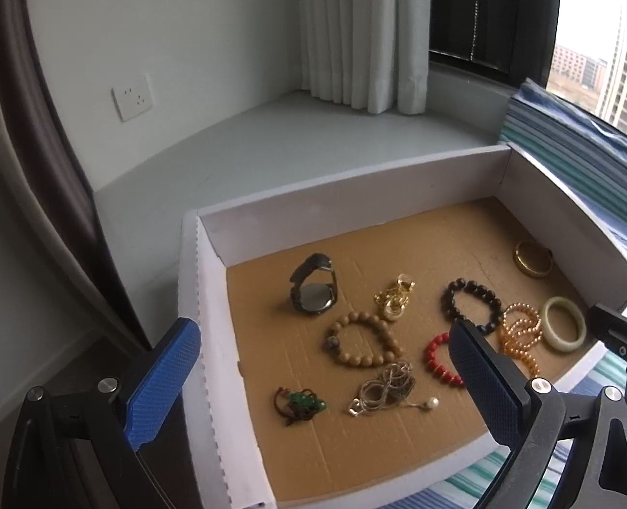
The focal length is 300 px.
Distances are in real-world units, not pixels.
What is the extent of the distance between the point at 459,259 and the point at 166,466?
3.562 ft

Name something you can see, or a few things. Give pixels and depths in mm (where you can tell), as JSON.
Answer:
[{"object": "watch", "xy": [313, 291], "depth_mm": 339}, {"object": "white box", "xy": [349, 205], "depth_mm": 372}, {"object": "silver chain", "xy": [385, 390]}]

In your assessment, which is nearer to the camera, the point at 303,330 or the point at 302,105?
the point at 303,330

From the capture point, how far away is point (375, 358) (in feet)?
0.939

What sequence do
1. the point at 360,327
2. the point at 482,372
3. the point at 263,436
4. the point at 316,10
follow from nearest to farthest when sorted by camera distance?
the point at 482,372 < the point at 263,436 < the point at 360,327 < the point at 316,10

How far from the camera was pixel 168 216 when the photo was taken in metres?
0.481

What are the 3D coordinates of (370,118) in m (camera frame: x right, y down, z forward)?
(0.138, -0.330, 0.664)

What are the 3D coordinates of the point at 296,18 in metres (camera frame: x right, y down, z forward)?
(-0.056, -0.678, 0.663)

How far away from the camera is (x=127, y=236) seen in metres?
0.459

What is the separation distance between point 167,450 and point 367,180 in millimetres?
1067

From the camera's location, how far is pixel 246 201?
1.064ft

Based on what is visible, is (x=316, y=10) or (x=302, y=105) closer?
(x=316, y=10)

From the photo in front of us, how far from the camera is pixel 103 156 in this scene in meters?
0.553

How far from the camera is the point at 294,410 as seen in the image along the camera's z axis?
10.02 inches

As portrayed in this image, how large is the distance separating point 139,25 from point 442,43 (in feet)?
2.610

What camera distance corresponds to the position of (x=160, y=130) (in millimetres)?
625

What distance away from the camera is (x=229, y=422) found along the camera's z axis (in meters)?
0.199
